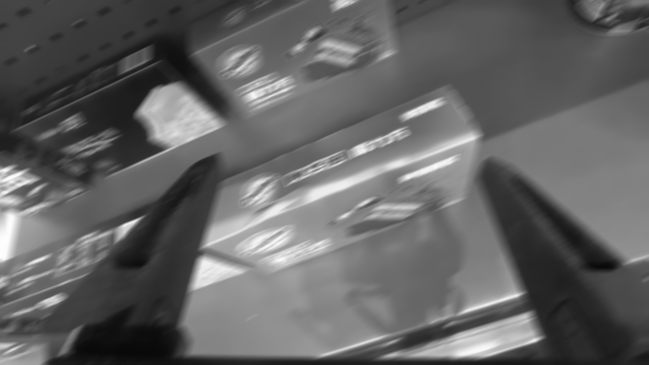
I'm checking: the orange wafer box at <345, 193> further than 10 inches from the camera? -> no
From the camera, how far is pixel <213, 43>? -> Roughly 11.2 inches from the viewpoint.
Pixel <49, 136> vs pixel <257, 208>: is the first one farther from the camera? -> yes
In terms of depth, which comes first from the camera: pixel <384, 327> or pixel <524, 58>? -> pixel <384, 327>
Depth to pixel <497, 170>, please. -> Approximately 4.5 inches.
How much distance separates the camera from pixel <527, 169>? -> I'd estimate 10.4 inches.
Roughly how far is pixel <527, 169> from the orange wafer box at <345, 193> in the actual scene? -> Roughly 6.5 inches in a straight line.
